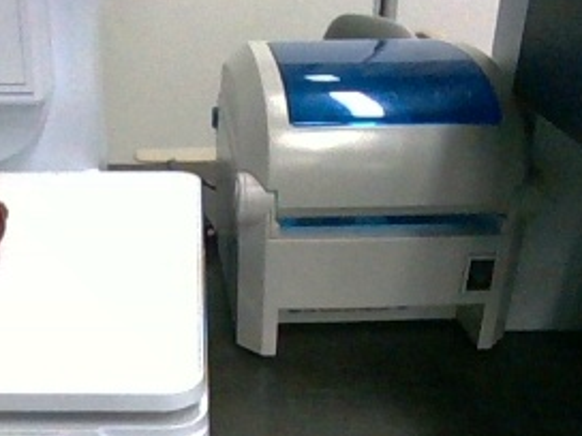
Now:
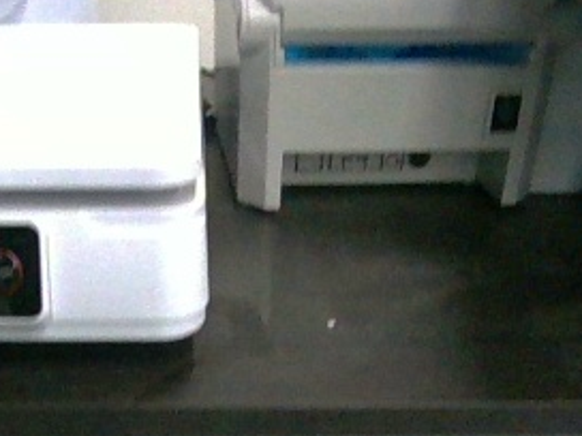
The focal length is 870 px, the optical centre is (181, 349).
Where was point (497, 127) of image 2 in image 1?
[473, 286]
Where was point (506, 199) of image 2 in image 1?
[482, 344]
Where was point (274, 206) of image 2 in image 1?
[271, 352]
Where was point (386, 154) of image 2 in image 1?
[371, 307]
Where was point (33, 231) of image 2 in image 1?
out of view
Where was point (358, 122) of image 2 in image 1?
[346, 281]
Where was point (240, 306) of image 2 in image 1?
out of view
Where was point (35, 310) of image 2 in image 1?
out of view
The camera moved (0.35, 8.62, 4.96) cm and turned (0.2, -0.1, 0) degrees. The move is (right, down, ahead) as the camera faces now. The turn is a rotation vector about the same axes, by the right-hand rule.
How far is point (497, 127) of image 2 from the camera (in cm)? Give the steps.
In image 1: (473, 286)
Lens distortion: small
Corrected for the turn = (473, 286) rotated by (-0.2, 0.1, 0) degrees = (475, 289)
Shift in y = 289 - 127 = 162 px
Pixels from centre = 289 - 349 = -60 px
Depth = (focal length * move down - pixels from centre * move ahead) / shift = (870 * 8.62 - (-60) * 4.96) / 162 = (7499.4 - (-297.6)) / 162 = 7797 / 162 = 48.1 cm
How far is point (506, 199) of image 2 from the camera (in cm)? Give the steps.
In image 1: (482, 344)
Lens distortion: small
Corrected for the turn = (482, 344) rotated by (-0.2, 0.1, 0) degrees = (484, 347)
Shift in y = 347 - 199 = 148 px
Pixels from centre = 347 - 349 = -2 px
Depth = (focal length * move down - pixels from centre * move ahead) / shift = (870 * 8.62 - (-2) * 4.96) / 148 = (7499.4 - (-9.92)) / 148 = 7509.32 / 148 = 50.7 cm
